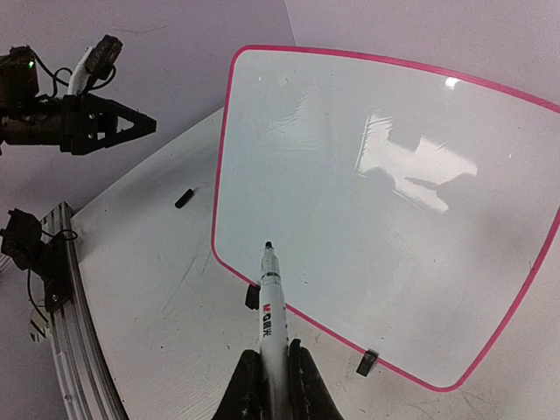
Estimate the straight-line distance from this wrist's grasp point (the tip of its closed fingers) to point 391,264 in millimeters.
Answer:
187

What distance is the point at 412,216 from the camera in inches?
9.06

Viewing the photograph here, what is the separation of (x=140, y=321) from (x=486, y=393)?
0.471 m

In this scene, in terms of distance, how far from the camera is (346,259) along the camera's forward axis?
28.0 centimetres

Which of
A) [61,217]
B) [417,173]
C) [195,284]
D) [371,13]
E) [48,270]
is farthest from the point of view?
[61,217]

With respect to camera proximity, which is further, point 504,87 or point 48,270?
point 48,270

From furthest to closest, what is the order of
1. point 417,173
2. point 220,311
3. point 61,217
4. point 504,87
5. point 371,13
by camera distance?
point 61,217, point 371,13, point 220,311, point 417,173, point 504,87

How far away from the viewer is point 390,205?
9.49 inches

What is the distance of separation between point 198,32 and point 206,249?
0.506 meters

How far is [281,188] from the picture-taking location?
1.024 feet

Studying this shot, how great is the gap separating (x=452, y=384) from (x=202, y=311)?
1.056 feet

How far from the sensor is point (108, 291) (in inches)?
17.98

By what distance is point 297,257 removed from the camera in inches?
12.48

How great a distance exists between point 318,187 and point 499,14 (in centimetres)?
39.5

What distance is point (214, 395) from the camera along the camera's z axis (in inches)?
12.39

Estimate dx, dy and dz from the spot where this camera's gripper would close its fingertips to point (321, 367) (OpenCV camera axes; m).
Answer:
(0.052, 0.129, 0.216)

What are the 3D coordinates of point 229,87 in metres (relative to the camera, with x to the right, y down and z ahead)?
(-0.051, -0.140, 0.324)

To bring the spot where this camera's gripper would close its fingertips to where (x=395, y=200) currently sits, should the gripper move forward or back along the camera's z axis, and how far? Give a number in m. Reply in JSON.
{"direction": "forward", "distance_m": 0.144}

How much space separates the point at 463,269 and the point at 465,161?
3.40 inches

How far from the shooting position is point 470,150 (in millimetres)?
190

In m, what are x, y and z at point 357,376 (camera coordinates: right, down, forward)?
(0.093, 0.185, 0.292)

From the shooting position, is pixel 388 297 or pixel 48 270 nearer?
pixel 388 297

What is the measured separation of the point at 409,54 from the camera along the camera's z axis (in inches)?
19.67

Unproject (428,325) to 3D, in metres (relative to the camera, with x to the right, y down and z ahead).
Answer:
(0.140, 0.105, 0.235)

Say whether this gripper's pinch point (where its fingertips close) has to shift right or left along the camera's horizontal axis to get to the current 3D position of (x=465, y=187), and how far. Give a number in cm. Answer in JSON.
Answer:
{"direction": "right", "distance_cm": 14.3}

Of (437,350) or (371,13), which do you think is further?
(371,13)

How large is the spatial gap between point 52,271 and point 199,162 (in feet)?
1.253
